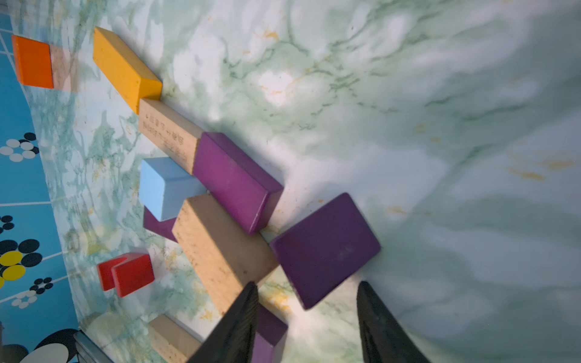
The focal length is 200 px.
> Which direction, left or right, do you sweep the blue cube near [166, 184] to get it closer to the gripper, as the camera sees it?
right
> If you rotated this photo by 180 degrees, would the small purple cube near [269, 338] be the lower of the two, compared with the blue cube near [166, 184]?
no
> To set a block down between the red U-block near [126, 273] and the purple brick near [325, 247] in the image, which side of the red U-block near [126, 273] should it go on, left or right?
right
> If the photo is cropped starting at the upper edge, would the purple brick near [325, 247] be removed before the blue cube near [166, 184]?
no
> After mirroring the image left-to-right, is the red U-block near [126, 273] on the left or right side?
right
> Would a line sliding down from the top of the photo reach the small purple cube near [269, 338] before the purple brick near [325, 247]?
no
